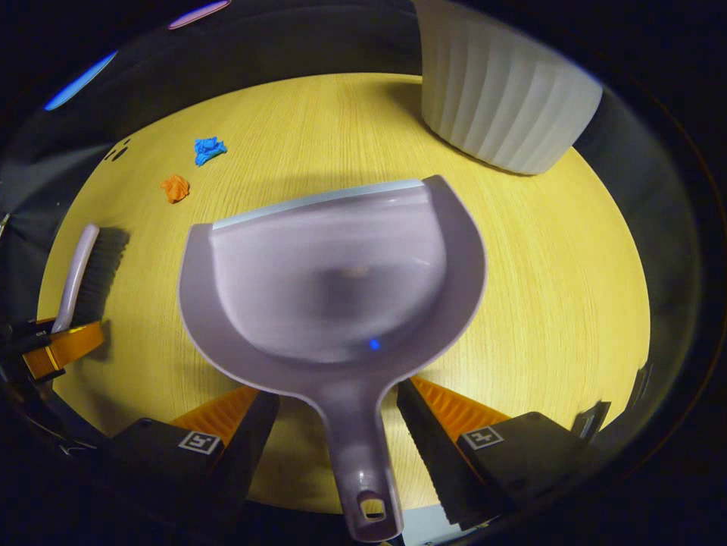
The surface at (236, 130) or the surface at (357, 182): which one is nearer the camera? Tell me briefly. That would be the surface at (357, 182).
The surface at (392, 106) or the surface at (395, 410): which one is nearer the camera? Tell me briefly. That would be the surface at (395, 410).
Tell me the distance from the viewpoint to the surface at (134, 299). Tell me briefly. The depth is 16.3 cm.
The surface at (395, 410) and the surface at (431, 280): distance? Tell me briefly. approx 10.7 cm
